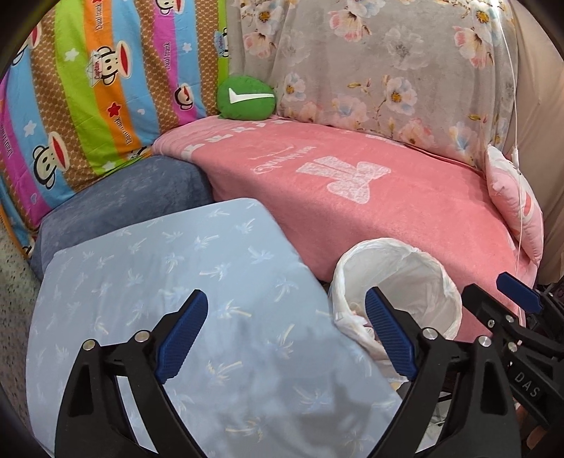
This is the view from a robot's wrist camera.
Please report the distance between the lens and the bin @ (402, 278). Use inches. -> Roughly 16.6 in.
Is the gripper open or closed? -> The gripper is open, with its fingers spread wide apart.
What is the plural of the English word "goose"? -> Geese
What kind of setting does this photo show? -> It shows a furnished indoor room in a home, with curtains hanging behind the furniture.
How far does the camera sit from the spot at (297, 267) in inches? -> Roughly 14.7 in.
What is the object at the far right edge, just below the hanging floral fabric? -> A pink pillow
